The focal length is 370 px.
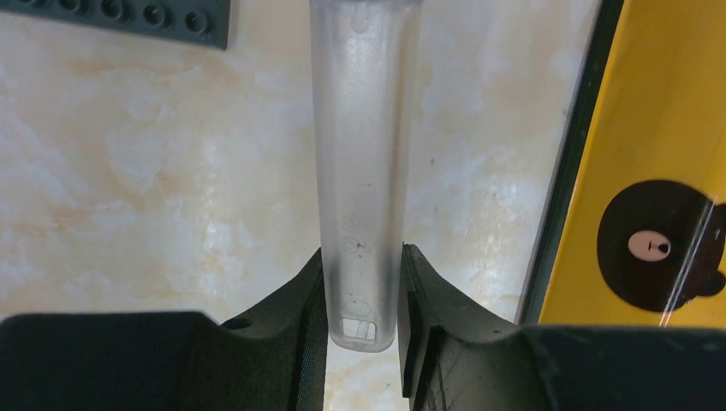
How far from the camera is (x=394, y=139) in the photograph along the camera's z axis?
8.7 centimetres

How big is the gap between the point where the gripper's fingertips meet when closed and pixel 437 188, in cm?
4.9

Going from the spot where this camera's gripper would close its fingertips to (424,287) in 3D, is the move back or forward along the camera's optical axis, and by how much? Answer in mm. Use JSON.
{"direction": "back", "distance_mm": 50}

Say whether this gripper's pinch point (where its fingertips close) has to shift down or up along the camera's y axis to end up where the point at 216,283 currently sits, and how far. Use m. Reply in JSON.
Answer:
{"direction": "down", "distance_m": 0.020}

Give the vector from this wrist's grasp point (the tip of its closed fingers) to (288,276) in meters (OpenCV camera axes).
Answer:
(-0.040, 0.016, 0.035)

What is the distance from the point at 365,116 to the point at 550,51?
0.119 meters

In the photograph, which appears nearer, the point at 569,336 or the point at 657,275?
the point at 569,336

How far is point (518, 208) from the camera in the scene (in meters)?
0.176

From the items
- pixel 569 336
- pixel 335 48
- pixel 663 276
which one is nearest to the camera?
pixel 569 336

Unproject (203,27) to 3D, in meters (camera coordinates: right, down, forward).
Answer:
(-0.066, -0.070, 0.145)

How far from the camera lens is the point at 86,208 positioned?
175 mm

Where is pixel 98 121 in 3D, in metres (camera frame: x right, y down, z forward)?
(-0.122, -0.038, 0.164)

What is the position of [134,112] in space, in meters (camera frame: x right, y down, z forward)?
(-0.105, -0.042, 0.164)

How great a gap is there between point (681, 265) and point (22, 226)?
28.8 centimetres

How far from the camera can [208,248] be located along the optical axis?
0.592ft

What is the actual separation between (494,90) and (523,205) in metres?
0.055

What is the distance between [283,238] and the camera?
0.588 feet

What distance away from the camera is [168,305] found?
0.617 feet

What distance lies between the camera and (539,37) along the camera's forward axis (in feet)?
0.515

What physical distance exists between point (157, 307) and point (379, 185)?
0.520 ft

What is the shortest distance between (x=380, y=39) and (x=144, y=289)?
17.8 centimetres

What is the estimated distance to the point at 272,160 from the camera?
17.0 cm

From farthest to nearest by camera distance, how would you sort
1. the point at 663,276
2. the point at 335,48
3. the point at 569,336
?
1. the point at 663,276
2. the point at 335,48
3. the point at 569,336

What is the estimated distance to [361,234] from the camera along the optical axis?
0.099m

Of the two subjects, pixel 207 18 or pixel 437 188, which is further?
pixel 437 188

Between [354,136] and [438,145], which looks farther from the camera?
[438,145]

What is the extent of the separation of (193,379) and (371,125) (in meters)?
0.064
